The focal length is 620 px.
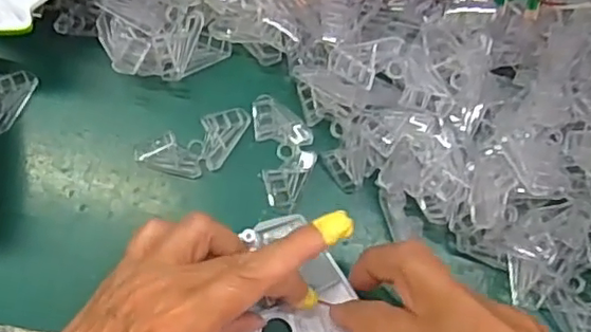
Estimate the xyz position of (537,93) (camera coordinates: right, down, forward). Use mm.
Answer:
(123, -38, 349)

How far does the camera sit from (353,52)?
334mm

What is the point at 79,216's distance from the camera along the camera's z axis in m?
0.324

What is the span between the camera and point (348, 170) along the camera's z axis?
0.342 m

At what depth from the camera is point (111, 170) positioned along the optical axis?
0.332m

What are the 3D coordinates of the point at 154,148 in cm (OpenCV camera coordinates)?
(-8.0, -1.0, 33.6)

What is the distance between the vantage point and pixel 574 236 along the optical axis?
349 mm

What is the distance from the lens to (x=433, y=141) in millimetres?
337

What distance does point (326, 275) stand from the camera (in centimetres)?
32.4

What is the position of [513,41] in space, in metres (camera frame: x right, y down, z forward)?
(0.112, -0.066, 0.351)

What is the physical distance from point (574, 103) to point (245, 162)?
0.179 meters

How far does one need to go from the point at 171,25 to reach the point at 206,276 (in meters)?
0.139

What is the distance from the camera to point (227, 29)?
1.128ft

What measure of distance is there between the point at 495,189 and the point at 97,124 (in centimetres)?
21.3

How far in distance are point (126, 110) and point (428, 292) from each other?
192 millimetres

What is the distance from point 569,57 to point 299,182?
0.506ft

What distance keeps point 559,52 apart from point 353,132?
0.373 feet

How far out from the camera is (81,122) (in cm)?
33.6
